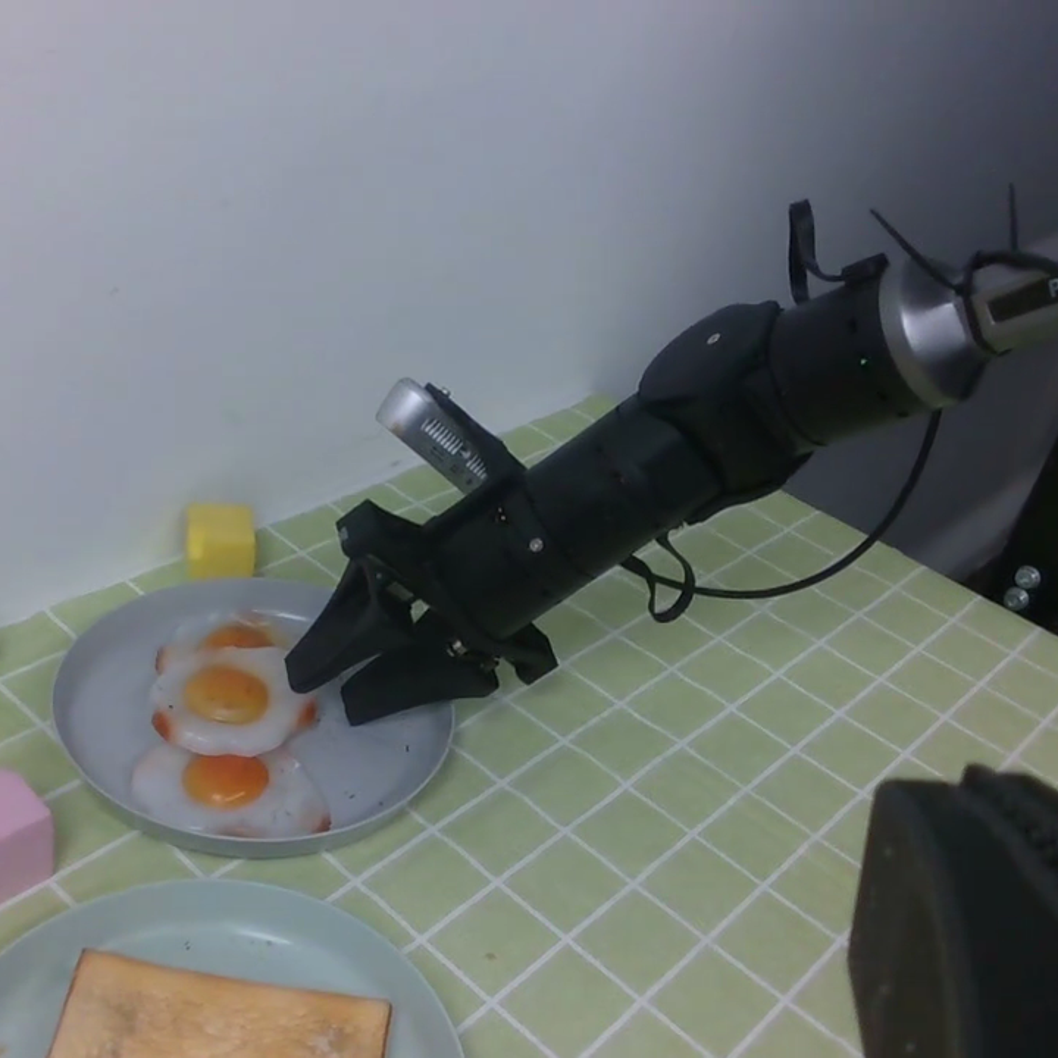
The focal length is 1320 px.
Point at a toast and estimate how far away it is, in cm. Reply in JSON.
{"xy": [143, 1011], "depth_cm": 46.9}
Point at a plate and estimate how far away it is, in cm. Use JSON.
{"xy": [228, 927], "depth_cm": 52.4}
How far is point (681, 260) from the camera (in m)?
1.001
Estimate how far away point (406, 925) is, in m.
0.549
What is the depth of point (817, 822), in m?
0.644
